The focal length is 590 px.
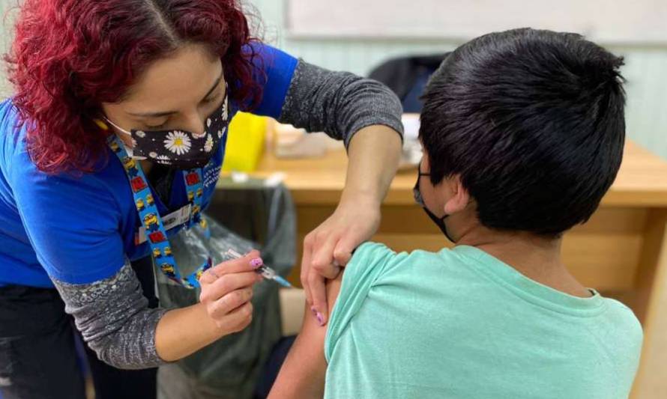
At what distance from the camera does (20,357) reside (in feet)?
3.81

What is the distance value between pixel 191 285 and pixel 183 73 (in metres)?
0.49

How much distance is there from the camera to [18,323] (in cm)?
116

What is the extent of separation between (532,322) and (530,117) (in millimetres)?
262

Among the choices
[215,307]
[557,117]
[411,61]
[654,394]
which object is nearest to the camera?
[557,117]

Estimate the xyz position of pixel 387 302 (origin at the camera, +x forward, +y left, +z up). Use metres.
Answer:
(0.78, -0.07, -0.14)

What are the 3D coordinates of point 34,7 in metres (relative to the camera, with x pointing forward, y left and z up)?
(0.84, 0.43, 0.27)

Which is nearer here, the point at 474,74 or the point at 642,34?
the point at 474,74

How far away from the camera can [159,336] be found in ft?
3.11

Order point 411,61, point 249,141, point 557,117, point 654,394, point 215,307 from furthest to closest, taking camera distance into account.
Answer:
point 411,61
point 654,394
point 249,141
point 215,307
point 557,117

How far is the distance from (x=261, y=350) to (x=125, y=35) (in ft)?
4.42

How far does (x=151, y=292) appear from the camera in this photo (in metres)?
1.24

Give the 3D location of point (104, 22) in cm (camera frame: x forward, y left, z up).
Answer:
(77, 30, 23)

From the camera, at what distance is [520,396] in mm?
773

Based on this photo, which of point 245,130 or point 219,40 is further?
point 245,130

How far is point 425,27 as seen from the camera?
299 cm

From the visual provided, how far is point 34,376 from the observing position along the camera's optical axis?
118 cm

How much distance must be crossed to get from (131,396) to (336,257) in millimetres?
815

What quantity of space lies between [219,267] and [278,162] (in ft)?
3.24

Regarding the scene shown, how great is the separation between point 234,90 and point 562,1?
7.93 ft

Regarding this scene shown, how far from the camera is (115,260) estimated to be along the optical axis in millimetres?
950

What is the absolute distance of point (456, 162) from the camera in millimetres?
808

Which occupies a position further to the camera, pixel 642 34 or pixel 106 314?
pixel 642 34
